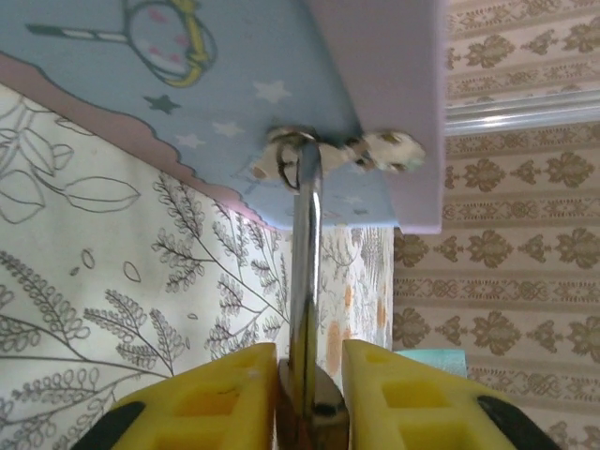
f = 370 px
<question>Between pixel <523, 177> and pixel <287, 388>, which is nearer the lens?</question>
<answer>pixel <287, 388></answer>
<question>Which is closer: pixel <543, 148>, pixel <315, 387>?</question>
<answer>pixel <315, 387></answer>
<question>Which is nearer to the camera, would you say: pixel <502, 167> or pixel <263, 404>?</question>
<answer>pixel <263, 404></answer>
<question>What's the z-distance of pixel <207, 88> from the camera? Measure in centimetres. Digits only.</question>
<answer>6.5</answer>
